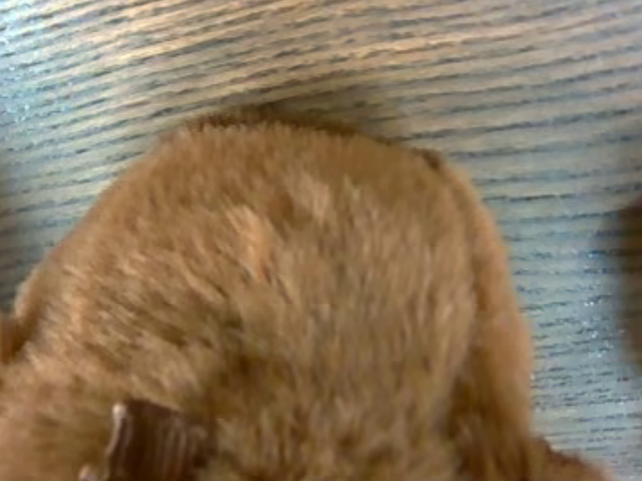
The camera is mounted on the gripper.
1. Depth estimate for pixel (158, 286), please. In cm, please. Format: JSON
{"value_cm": 7.3}
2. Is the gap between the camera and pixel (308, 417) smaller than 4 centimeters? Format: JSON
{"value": false}
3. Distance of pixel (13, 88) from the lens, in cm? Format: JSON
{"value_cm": 8.9}
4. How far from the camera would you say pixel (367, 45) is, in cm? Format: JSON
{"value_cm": 8.9}
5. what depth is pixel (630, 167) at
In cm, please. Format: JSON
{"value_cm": 9.9}
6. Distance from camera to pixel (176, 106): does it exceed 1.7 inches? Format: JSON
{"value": true}
